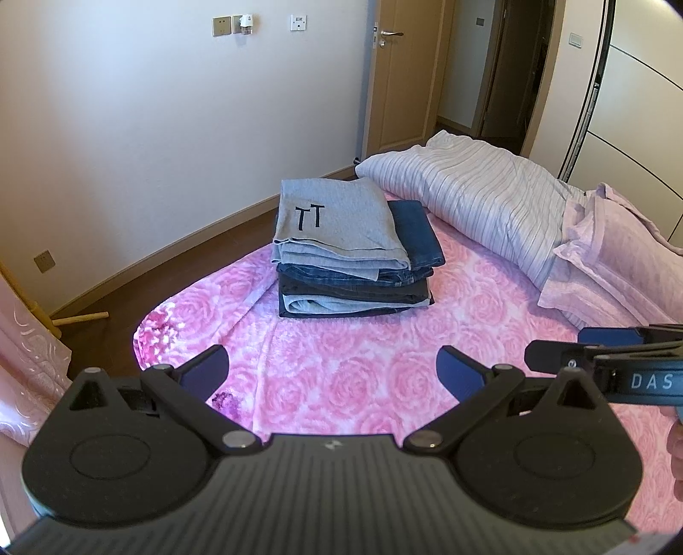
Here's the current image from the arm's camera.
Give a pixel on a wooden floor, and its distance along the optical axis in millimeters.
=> column 173, row 264, 1497mm
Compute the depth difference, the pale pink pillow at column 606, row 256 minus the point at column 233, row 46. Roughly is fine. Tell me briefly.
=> Around -550mm, I think.
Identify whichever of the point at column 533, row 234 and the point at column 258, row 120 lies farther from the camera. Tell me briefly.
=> That would be the point at column 258, row 120.
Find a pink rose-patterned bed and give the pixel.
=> column 342, row 384
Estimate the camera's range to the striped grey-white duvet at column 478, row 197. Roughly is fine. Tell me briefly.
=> 806mm or so.
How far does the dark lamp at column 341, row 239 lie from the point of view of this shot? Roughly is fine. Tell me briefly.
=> I can't see the dark lamp here.
